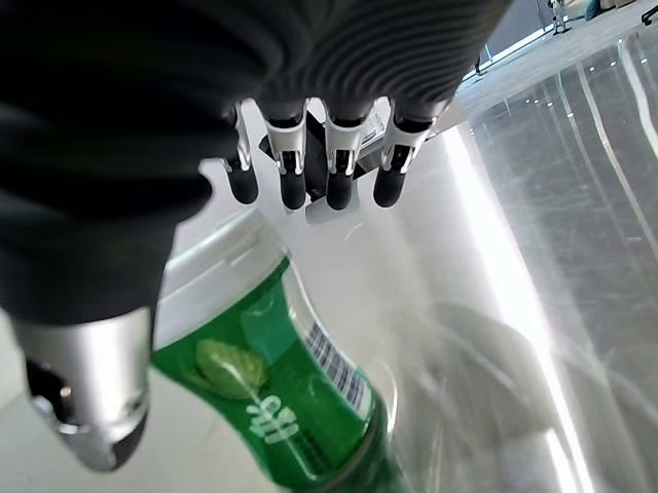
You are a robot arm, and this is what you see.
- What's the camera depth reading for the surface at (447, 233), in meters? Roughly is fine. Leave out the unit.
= 0.32
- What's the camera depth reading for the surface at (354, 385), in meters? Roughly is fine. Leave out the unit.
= 0.13
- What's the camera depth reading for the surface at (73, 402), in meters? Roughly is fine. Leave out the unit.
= 0.06
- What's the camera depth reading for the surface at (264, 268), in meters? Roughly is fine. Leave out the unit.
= 0.11
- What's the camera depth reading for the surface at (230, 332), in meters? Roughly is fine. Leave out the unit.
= 0.11
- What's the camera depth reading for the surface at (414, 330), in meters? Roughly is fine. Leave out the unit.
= 0.29
